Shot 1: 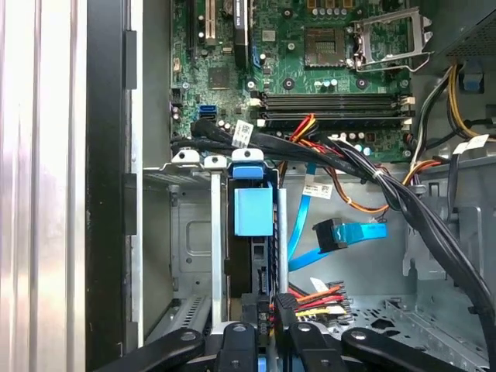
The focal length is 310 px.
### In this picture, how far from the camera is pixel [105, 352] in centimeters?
15.1

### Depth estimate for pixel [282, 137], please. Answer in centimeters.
30.8

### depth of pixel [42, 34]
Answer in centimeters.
33.8

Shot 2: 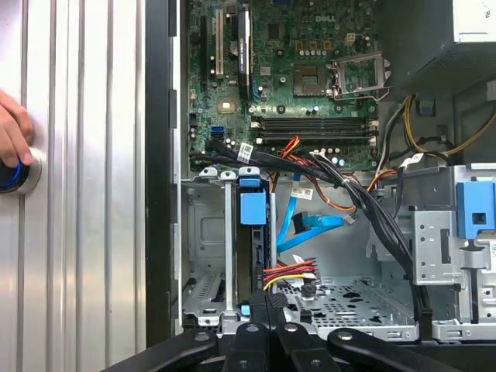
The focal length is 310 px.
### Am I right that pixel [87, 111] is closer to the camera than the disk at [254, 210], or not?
No

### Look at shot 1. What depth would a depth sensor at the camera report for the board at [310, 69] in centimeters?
31.5

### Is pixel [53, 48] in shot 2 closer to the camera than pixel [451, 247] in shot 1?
No

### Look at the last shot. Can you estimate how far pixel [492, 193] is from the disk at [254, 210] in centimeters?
19.1

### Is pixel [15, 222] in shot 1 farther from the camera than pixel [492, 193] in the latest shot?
Yes

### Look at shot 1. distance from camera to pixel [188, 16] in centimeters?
31.5

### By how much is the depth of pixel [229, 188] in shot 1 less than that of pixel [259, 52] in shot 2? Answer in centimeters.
23.1

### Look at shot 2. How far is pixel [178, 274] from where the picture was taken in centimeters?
24.5

